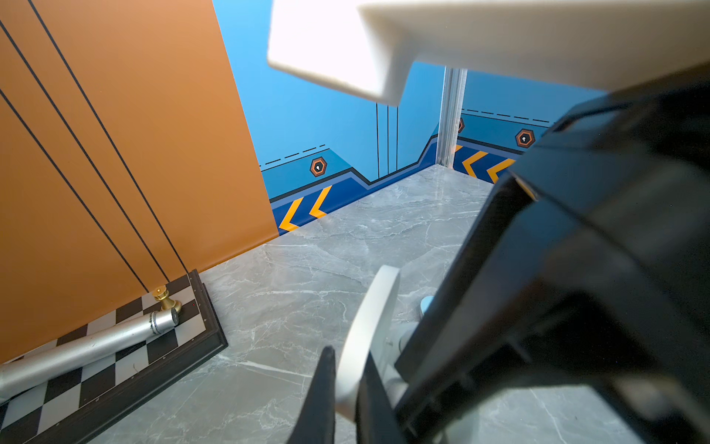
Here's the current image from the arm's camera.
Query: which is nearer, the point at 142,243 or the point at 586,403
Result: The point at 586,403 sits closer.
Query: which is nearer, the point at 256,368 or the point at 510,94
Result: The point at 256,368 sits closer.
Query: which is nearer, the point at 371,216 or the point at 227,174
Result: The point at 227,174 sits closer.
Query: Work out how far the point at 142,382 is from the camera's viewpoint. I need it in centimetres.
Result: 31.6 centimeters, roughly.
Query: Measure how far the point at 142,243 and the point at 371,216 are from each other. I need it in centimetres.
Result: Somewhere around 46.4 centimeters.
